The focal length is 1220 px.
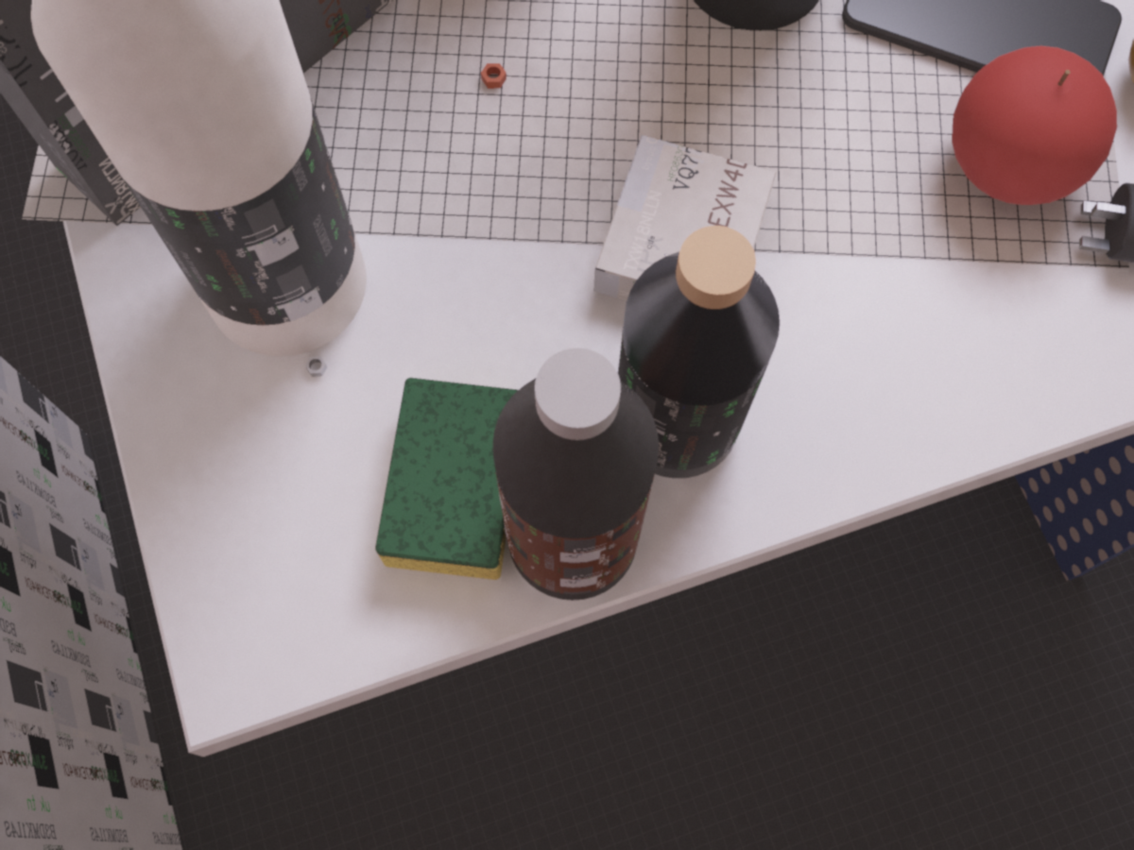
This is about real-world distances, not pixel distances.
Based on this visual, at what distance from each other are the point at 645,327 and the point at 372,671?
224 millimetres

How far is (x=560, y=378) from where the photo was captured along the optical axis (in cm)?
42.7

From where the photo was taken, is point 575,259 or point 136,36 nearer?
point 136,36

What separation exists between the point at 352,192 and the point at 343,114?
2.04 inches

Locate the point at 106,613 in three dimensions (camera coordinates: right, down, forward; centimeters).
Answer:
(-49.0, 20.1, 129.5)

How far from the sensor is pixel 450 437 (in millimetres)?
605

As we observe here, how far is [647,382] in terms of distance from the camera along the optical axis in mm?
529

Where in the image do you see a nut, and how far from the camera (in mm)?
(493, 70), 711 mm

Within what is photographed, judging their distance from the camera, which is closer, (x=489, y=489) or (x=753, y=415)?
(x=489, y=489)

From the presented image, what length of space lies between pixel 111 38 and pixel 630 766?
105.7cm

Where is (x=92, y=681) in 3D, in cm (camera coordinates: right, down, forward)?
(-46.0, 24.9, 118.0)

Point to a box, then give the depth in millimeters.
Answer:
(676, 208), 652 millimeters

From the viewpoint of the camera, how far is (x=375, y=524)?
2.039ft

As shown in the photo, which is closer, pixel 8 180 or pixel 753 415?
pixel 753 415

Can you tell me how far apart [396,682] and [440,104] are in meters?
0.331

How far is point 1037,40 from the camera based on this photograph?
28.08 inches

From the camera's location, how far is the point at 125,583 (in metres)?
1.386

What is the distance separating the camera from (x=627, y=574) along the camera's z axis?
613 mm

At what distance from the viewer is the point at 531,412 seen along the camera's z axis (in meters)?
0.454
